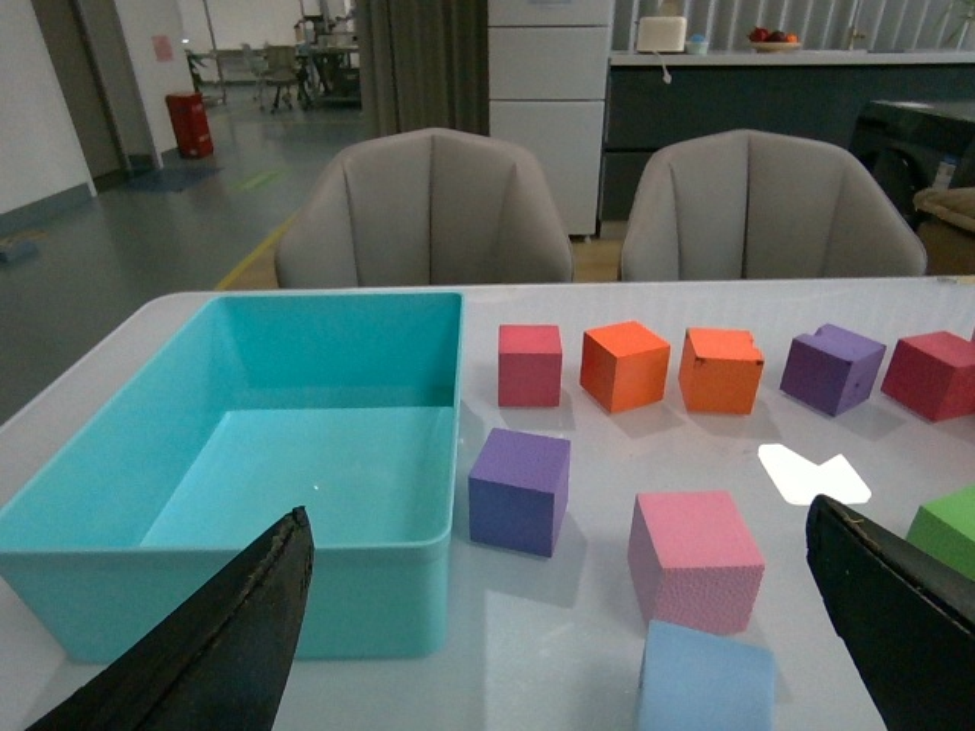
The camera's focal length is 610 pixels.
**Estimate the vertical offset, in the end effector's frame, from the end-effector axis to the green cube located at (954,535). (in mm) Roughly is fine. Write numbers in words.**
one hundred ninety-one millimetres down

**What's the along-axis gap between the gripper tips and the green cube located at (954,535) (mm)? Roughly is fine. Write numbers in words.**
one hundred eighty-three millimetres

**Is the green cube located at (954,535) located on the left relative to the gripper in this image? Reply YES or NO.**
NO

